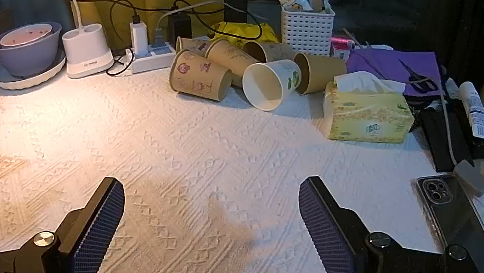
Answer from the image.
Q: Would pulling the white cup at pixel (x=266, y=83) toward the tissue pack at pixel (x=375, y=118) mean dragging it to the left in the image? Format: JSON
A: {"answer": "no"}
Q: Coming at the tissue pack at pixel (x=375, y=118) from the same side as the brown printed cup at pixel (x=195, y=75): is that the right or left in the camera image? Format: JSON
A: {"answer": "left"}
